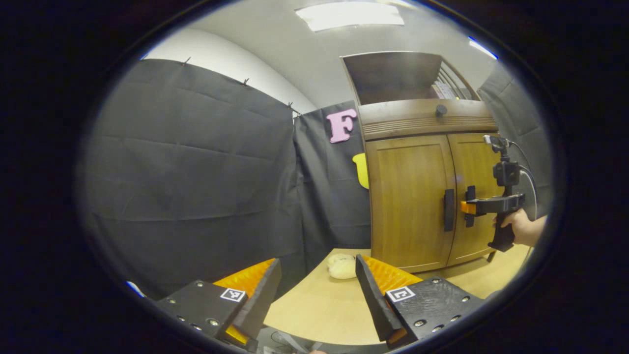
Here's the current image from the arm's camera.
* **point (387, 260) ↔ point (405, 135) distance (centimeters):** 43.8
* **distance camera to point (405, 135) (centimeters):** 39.4
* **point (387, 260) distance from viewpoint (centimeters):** 39.8
